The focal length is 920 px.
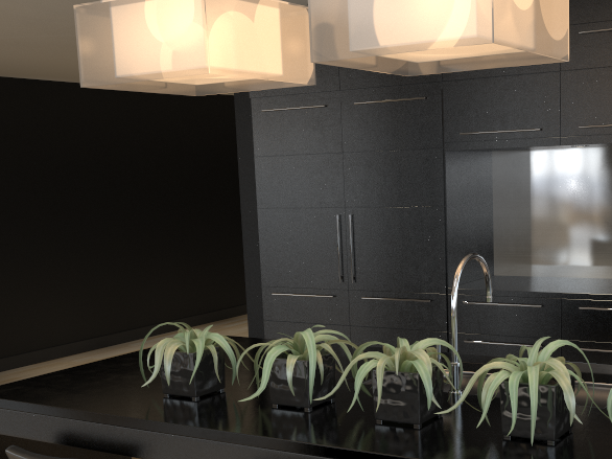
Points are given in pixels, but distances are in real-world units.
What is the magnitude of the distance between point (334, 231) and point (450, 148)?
0.97 m

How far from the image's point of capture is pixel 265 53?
301cm

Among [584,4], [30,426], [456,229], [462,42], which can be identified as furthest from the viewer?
[456,229]

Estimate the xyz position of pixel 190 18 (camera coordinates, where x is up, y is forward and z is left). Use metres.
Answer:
(0.61, 2.82, 0.33)

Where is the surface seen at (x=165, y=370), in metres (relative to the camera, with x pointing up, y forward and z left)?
(-0.42, 2.75, 0.41)

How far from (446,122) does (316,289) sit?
1.41 metres

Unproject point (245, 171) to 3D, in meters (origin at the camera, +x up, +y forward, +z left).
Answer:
(0.38, 6.36, 0.40)

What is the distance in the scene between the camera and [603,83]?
489cm

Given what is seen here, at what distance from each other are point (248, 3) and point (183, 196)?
26.8ft

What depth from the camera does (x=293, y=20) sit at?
3.13 m

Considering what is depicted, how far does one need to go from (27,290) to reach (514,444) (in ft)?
25.3

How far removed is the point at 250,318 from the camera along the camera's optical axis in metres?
6.44

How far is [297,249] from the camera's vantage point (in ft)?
20.1

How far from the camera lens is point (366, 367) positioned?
8.00 feet

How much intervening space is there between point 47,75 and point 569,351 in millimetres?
5994

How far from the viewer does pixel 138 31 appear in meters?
2.94

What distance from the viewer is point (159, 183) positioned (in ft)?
35.1

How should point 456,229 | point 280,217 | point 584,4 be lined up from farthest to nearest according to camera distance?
point 280,217 → point 456,229 → point 584,4

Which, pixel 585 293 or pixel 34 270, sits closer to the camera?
pixel 585 293

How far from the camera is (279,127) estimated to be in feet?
20.2

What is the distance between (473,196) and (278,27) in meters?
3.00

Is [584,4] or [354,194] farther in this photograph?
[354,194]

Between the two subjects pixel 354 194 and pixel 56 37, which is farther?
pixel 56 37
